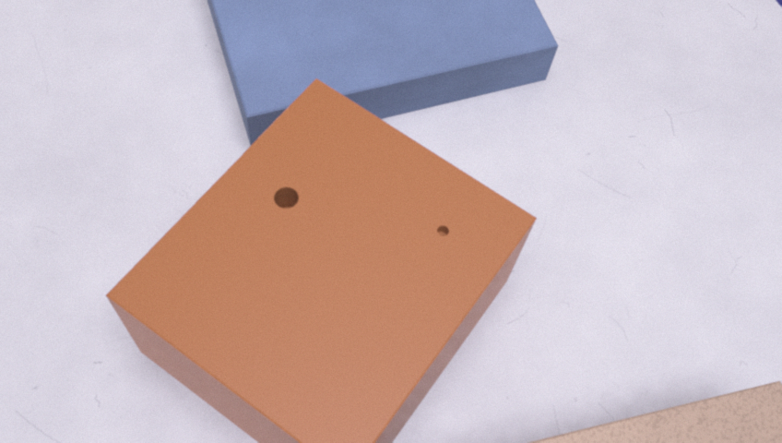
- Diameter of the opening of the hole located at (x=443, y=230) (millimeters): 4 mm
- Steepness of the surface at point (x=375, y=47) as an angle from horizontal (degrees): 0°
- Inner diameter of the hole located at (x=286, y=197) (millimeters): 9 mm
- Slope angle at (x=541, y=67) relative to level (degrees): 90°
